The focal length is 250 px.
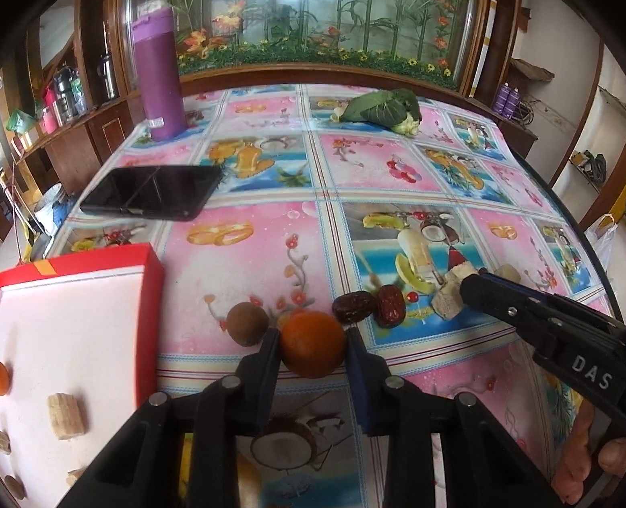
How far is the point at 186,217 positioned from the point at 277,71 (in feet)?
3.375

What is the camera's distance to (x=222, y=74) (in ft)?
2.708

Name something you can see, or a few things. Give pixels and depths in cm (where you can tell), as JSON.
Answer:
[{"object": "red tray", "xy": [150, 272], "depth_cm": 12.7}, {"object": "orange", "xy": [313, 344], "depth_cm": 10.0}, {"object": "black phone", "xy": [152, 195], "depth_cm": 19.3}, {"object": "leafy vegetable", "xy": [382, 109], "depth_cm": 32.0}, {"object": "brown round fruit", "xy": [248, 324], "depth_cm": 11.7}, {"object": "purple bottle", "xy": [158, 75]}]

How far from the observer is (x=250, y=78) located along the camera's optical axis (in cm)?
86.9

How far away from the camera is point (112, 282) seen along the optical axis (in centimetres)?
13.5

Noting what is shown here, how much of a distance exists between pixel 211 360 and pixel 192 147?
271 mm

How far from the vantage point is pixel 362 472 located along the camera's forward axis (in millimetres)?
87

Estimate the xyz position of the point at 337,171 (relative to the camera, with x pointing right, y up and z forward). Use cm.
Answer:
(2.5, 8.5, 24.5)

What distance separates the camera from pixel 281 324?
140 millimetres

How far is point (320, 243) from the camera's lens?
0.181 metres

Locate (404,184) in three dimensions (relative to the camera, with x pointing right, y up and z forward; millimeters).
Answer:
(95, 74, 241)

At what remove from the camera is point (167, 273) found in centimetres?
15.5

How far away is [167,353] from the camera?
12.0 centimetres

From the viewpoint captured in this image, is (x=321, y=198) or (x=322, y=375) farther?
(x=321, y=198)

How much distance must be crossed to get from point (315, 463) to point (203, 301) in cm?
11.6

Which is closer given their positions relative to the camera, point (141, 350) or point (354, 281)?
point (141, 350)

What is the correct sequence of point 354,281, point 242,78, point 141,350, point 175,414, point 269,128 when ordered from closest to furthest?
1. point 175,414
2. point 141,350
3. point 354,281
4. point 269,128
5. point 242,78

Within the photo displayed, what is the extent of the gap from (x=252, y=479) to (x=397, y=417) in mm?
88
